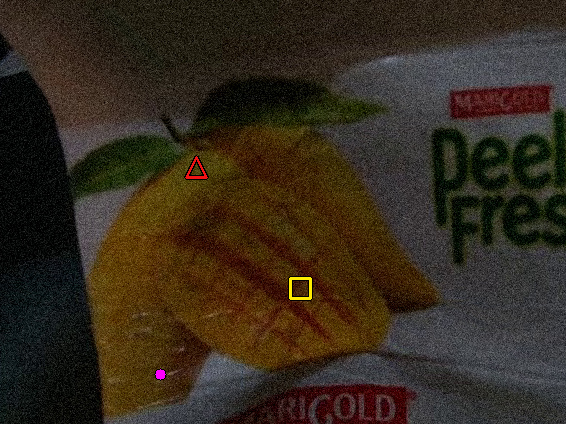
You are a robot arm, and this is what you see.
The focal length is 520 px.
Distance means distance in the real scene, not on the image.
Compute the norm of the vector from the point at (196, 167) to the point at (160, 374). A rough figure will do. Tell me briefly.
1 inch

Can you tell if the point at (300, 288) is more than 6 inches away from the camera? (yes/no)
no

